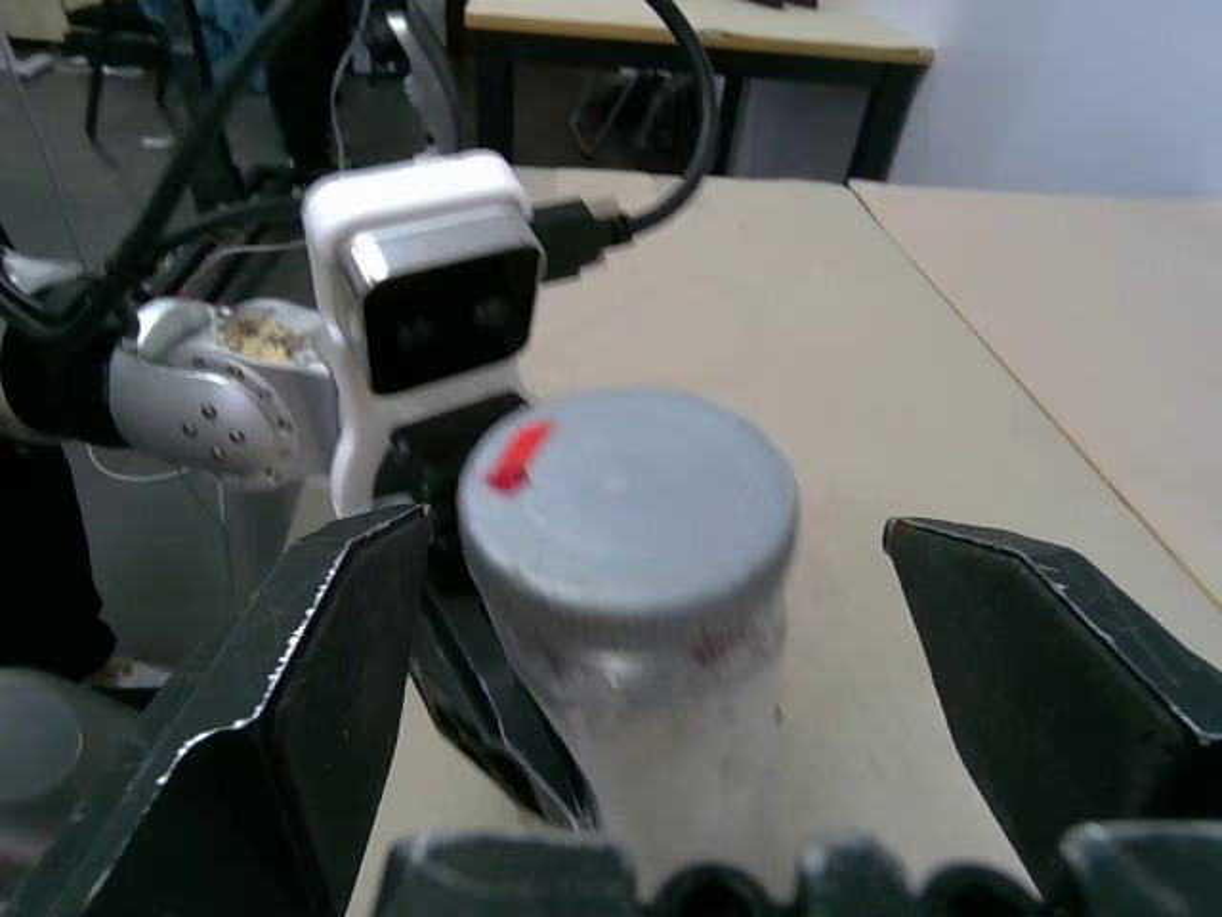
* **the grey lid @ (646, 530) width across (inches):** 1.9
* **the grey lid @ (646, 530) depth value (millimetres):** 104
